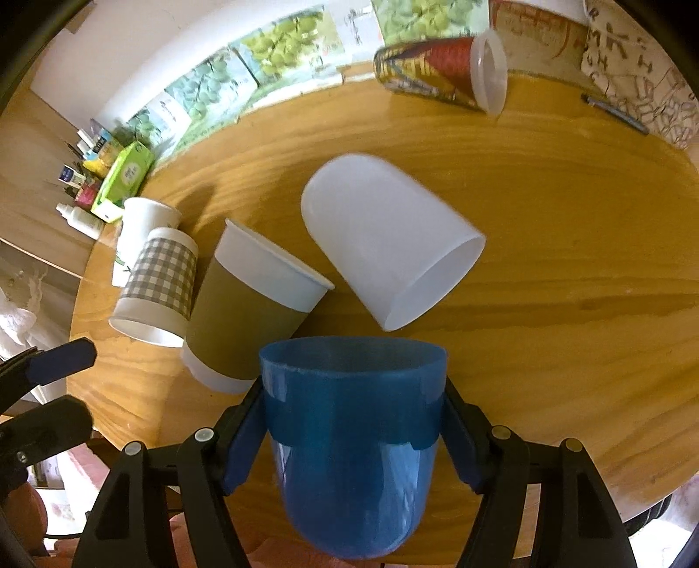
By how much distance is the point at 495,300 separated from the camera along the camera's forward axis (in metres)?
0.142

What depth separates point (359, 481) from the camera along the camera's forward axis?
74 millimetres

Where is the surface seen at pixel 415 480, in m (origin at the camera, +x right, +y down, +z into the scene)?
(0.023, 0.063, 0.082)

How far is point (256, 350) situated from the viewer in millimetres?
128

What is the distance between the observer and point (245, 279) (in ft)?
0.377

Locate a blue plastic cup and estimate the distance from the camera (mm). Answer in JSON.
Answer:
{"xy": [350, 445], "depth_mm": 73}

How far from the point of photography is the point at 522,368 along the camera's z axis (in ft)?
0.418

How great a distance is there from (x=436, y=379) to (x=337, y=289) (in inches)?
3.97

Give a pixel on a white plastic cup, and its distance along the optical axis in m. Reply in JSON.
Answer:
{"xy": [384, 244], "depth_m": 0.112}

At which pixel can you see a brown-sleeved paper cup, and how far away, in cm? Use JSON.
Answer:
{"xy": [248, 306], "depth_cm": 11.9}

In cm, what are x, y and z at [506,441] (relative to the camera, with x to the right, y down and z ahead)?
(4.6, 4.0, 6.5)

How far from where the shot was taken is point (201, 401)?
0.582ft

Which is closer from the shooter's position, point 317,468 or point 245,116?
point 317,468

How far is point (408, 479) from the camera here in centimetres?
7.9

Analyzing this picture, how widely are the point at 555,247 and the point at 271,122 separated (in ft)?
1.025

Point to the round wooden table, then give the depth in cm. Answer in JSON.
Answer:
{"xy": [567, 262], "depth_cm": 13.2}

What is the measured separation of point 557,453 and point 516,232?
13.7 cm

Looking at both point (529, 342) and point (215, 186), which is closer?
point (529, 342)

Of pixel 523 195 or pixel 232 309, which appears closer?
pixel 232 309

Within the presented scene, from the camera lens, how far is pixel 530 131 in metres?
0.162

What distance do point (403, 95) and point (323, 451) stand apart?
300mm
